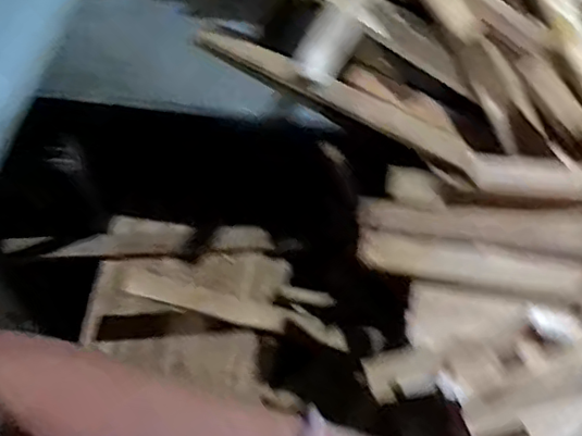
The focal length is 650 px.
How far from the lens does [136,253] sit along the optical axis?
1.099 m

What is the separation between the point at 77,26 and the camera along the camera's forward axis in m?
0.993

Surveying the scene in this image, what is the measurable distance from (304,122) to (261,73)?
0.317 ft

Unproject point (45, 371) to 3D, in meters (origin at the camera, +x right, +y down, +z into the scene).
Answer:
(-0.141, 0.088, 0.369)

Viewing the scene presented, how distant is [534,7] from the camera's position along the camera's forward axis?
94.8 centimetres

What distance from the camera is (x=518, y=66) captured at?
2.923ft

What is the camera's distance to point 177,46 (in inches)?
41.12

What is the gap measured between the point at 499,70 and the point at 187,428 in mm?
700

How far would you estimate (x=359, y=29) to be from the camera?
36.19 inches

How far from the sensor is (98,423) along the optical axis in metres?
0.372

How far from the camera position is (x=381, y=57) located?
938 millimetres

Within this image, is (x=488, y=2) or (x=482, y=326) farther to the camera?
(x=488, y=2)

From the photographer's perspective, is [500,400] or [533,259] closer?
[500,400]

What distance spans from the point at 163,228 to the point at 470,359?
2.038 ft

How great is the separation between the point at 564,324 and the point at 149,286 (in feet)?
2.025

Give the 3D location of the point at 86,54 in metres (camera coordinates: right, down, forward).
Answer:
(-0.307, -0.245, 0.982)

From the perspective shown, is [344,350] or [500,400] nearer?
[500,400]

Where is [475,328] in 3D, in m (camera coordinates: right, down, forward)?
(0.208, 0.125, 0.737)

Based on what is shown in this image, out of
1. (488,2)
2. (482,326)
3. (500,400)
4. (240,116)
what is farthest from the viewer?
(240,116)

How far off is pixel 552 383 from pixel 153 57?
29.61 inches

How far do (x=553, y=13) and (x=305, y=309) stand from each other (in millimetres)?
582

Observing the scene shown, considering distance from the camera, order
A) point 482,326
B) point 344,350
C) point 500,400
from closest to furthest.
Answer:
1. point 500,400
2. point 482,326
3. point 344,350

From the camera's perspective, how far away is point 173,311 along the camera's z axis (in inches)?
40.62
